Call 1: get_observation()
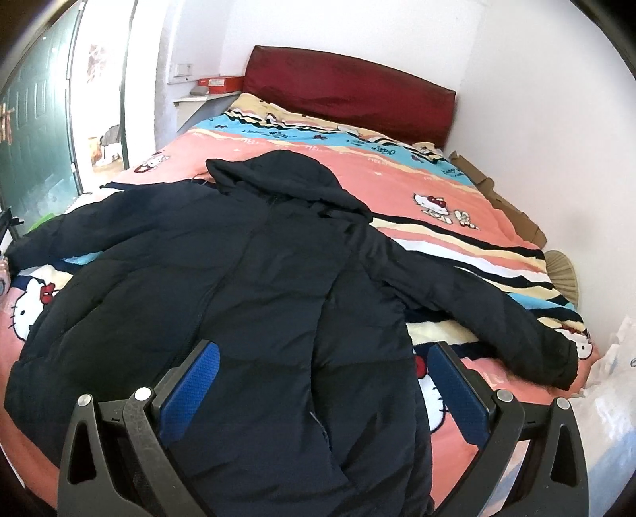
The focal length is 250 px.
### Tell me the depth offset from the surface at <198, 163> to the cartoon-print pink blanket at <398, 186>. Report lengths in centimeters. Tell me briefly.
Roughly 17.8 centimeters farther from the camera.

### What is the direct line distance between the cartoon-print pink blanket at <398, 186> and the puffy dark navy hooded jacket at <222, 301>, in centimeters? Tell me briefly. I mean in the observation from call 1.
Roughly 76.4 centimeters.

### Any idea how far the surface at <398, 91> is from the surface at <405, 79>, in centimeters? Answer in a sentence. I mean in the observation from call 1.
I'd say 11.6 centimeters.

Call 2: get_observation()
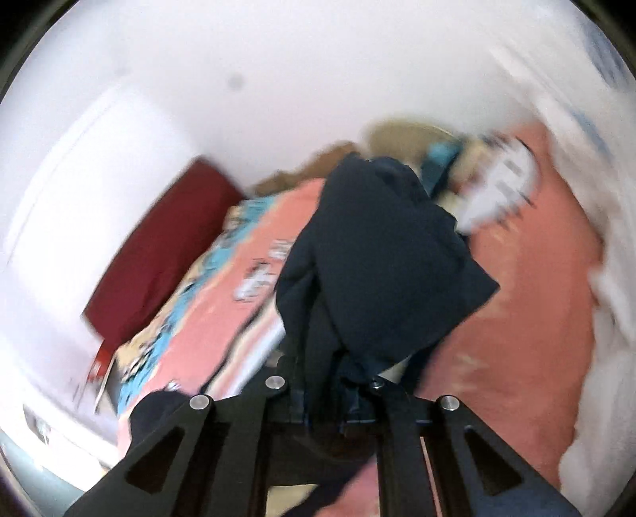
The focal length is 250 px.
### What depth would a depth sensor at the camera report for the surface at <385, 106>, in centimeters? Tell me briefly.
Roughly 41.8 centimeters.

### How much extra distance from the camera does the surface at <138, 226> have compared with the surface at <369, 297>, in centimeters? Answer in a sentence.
The surface at <138, 226> is 116.9 centimeters farther back.

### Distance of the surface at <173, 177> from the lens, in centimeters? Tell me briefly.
Maybe 136.8 centimeters.

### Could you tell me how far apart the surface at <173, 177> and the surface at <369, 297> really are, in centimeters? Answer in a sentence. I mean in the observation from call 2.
The distance is about 179.1 centimeters.

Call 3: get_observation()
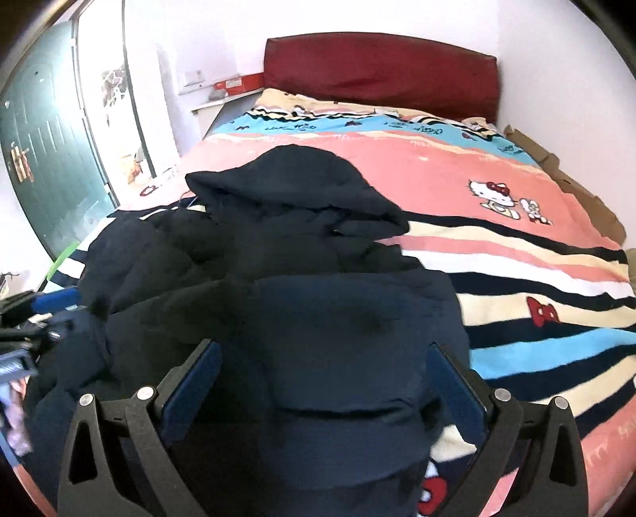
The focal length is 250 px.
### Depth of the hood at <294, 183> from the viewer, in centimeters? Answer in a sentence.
It's 36.9 centimeters away.

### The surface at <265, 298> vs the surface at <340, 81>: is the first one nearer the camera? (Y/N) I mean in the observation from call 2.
N.

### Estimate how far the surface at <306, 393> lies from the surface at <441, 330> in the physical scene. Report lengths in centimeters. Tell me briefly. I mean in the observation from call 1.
Looks like 24.6 centimeters.

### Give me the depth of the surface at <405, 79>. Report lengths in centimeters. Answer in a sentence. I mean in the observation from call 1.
The camera is 119.4 centimeters from the surface at <405, 79>.

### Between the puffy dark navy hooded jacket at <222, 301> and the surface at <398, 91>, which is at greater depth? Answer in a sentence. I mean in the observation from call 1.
My answer is the surface at <398, 91>.

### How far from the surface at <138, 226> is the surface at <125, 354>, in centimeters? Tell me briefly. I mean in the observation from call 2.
Around 85.2 centimeters, point to point.

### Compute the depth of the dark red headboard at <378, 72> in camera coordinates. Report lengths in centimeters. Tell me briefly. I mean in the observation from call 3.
Approximately 102.9 centimeters.

